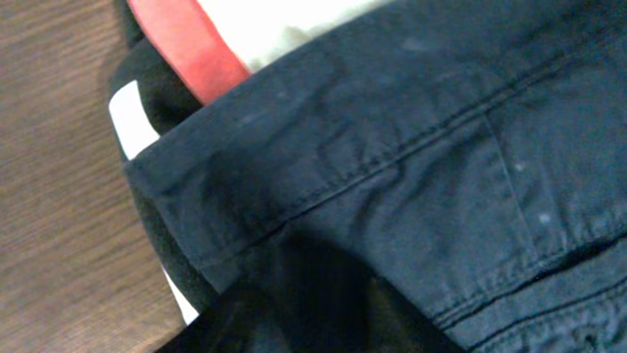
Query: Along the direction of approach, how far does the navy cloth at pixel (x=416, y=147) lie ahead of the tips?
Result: 18 mm.
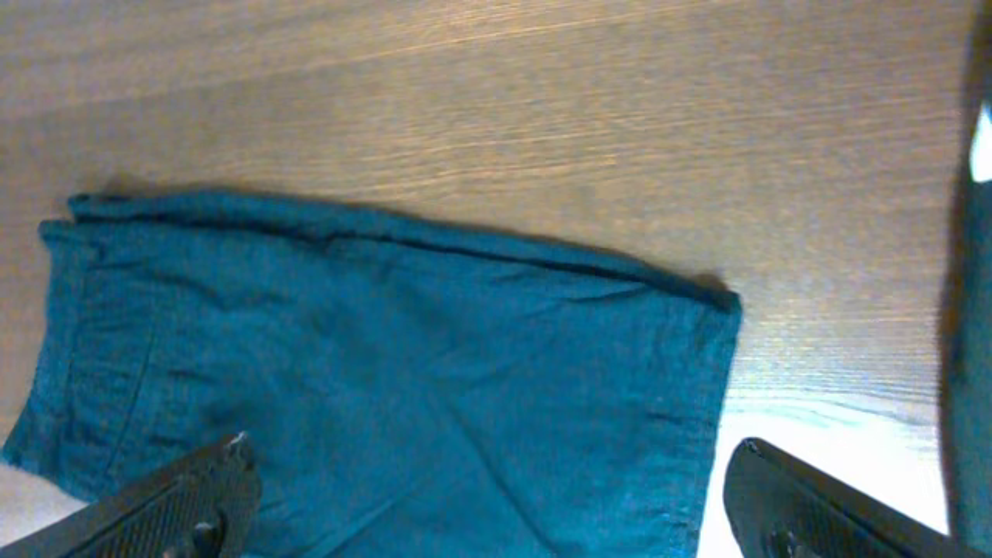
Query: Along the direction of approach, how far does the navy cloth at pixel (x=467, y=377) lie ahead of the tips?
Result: 217 mm.
